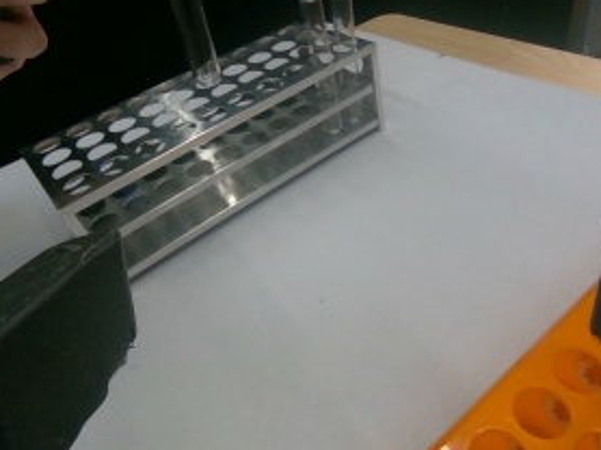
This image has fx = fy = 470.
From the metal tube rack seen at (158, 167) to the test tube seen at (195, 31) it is 8.5 centimeters.
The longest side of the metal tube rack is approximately 24.2 centimeters.
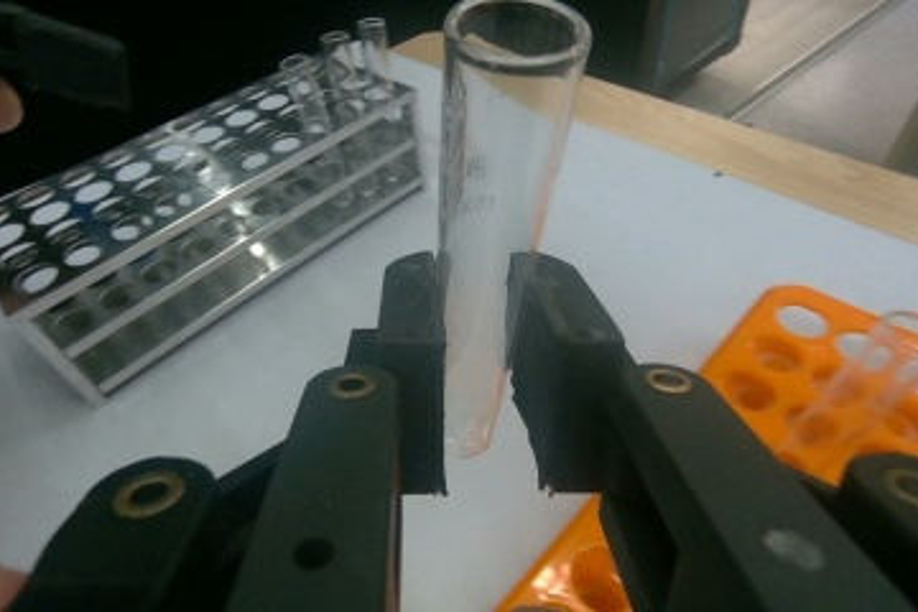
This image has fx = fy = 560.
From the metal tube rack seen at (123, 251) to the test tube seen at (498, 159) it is 24.6 centimeters.
